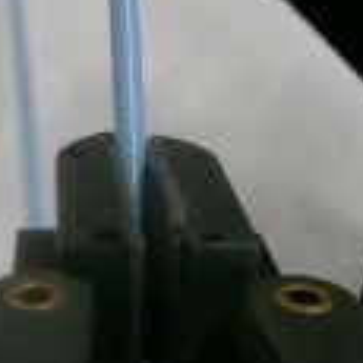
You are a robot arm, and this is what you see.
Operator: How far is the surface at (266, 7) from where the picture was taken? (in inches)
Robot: The distance from the camera to the surface at (266, 7) is 16.8 in.
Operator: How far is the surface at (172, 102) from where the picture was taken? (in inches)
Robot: The distance from the camera to the surface at (172, 102) is 13.2 in.
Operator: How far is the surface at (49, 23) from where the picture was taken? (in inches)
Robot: The distance from the camera to the surface at (49, 23) is 12.2 in.
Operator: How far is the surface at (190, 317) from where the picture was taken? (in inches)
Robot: The distance from the camera to the surface at (190, 317) is 3.2 in.
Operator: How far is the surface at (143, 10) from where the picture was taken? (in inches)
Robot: The distance from the camera to the surface at (143, 10) is 14.0 in.
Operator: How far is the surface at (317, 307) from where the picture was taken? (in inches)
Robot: The distance from the camera to the surface at (317, 307) is 2.9 in.
